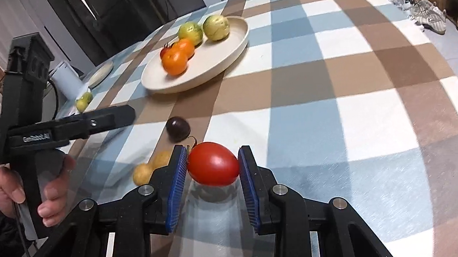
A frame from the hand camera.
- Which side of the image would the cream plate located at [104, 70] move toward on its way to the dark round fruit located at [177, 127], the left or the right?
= right
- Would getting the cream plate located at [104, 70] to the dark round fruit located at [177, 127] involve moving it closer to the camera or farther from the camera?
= closer
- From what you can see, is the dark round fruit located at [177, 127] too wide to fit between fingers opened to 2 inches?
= no
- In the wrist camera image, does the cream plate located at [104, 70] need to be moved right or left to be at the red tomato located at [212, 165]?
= right
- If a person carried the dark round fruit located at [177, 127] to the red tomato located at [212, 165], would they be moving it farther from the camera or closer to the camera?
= closer
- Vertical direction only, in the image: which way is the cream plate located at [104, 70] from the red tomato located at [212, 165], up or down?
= up
